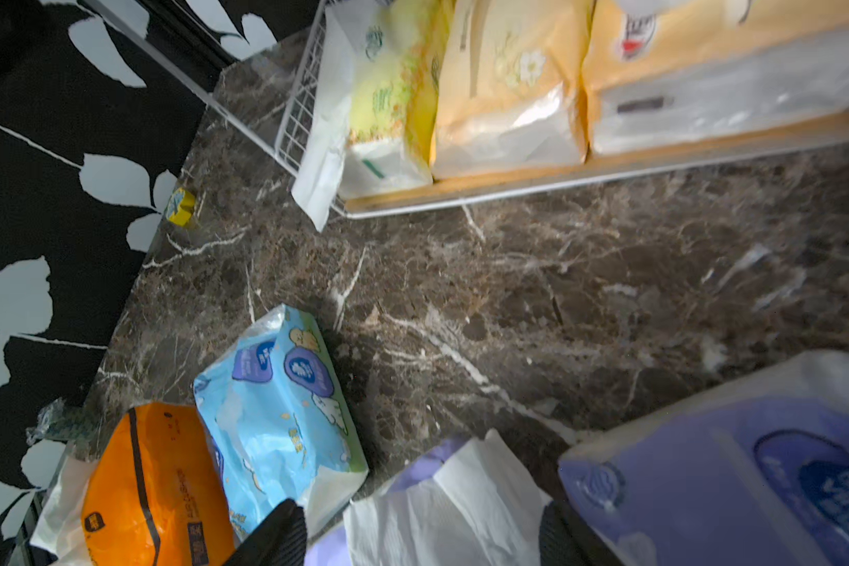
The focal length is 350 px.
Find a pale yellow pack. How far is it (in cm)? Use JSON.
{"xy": [510, 116], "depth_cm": 16.6}
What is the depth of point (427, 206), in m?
0.257
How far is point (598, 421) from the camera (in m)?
0.169
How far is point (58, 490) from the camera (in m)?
0.227
